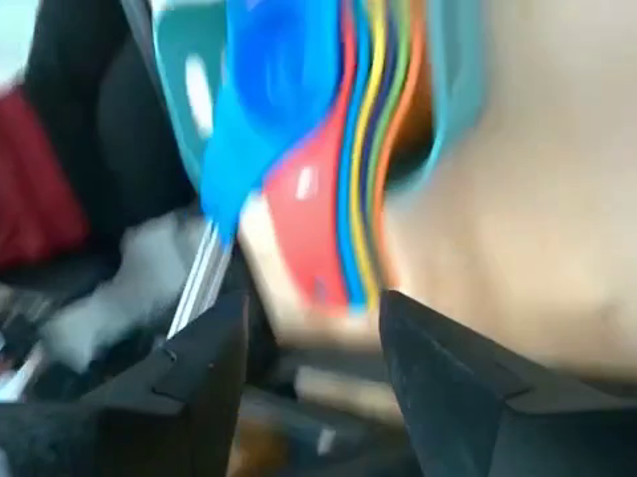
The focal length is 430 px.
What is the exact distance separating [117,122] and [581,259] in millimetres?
640

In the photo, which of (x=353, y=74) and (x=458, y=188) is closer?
(x=353, y=74)

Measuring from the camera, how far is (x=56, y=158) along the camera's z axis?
26.25 inches

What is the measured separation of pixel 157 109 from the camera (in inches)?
23.69

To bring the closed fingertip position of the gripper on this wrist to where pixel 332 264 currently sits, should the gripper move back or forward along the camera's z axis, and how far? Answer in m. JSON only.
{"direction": "forward", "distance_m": 0.056}

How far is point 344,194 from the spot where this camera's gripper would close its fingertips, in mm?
53

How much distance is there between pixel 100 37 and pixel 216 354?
0.686 m

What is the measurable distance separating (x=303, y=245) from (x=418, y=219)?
8.1 cm

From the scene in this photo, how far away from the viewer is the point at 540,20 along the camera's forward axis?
0.161 meters

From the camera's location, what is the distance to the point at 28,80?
2.123 ft

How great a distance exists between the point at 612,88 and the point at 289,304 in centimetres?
24.3

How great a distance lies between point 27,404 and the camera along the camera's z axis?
0.032 m

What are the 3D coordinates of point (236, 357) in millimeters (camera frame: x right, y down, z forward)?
(-16, 24, 85)

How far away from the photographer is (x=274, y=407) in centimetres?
34.6

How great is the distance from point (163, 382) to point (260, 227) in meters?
0.270

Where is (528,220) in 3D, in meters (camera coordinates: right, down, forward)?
(0.089, -0.008, 0.191)

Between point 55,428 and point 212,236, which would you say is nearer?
point 55,428

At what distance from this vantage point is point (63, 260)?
77.0 cm

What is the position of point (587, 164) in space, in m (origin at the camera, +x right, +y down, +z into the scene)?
(0.100, -0.028, 0.170)

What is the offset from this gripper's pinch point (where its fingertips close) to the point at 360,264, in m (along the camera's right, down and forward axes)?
(0.014, -0.009, 0.053)

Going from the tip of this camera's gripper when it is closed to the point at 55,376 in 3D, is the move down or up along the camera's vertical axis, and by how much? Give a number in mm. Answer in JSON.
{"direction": "down", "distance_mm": 139}

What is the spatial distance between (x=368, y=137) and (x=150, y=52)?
24.9 centimetres

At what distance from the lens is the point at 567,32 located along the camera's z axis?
6.21 inches

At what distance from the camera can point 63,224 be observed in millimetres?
710

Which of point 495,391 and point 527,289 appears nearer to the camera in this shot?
point 495,391

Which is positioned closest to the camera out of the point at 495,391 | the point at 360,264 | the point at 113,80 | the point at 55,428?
the point at 55,428

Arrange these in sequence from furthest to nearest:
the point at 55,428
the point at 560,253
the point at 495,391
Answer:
the point at 560,253 → the point at 495,391 → the point at 55,428
